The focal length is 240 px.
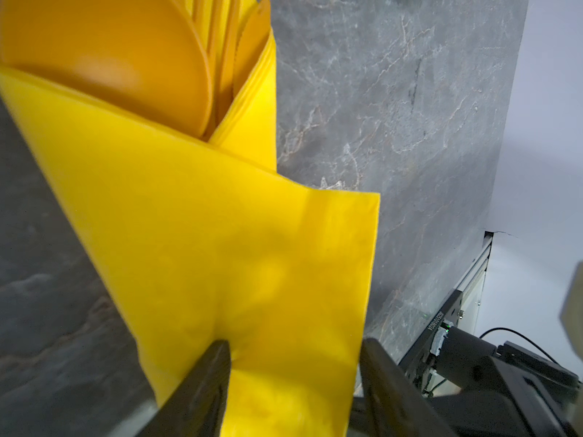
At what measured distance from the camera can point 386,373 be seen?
0.233 ft

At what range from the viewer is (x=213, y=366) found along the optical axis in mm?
81

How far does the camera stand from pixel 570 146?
0.399m

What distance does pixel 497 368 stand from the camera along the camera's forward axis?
0.126 metres

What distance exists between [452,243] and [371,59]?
0.270 m

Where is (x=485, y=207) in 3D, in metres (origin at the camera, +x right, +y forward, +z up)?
(0.325, 0.414, 0.018)

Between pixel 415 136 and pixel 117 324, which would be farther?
pixel 415 136

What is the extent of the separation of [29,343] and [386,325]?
23.2 cm

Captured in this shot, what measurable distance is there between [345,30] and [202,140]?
0.308 ft

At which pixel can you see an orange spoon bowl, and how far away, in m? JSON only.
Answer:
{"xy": [106, 64], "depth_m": 0.061}

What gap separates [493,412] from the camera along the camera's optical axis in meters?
0.102

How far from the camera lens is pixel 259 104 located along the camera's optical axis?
3.45 inches

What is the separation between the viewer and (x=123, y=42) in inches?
2.43

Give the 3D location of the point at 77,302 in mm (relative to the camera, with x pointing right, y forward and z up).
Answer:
(-62, 71, -22)

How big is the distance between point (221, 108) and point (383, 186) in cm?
12.9

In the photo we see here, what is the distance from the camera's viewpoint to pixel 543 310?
0.502m

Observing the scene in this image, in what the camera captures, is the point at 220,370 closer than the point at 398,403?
No

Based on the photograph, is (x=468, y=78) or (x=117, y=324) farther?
(x=468, y=78)
